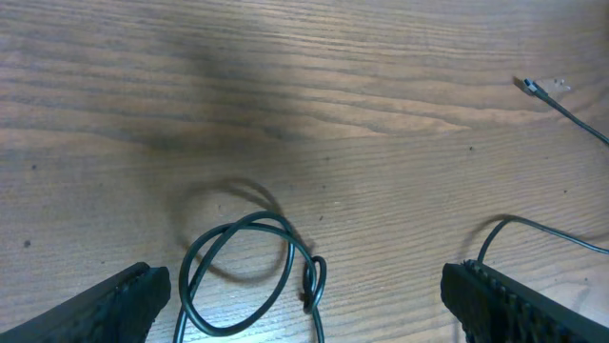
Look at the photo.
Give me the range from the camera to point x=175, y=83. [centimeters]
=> 22.0 cm or so.
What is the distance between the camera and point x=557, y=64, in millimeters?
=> The depth is 379 mm.
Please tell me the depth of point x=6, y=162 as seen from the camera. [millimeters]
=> 179 mm from the camera.
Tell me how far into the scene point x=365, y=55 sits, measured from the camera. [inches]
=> That's 11.1 in.
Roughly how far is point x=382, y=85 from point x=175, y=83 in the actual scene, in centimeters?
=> It's about 17.4 cm.
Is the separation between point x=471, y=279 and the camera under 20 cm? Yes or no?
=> Yes
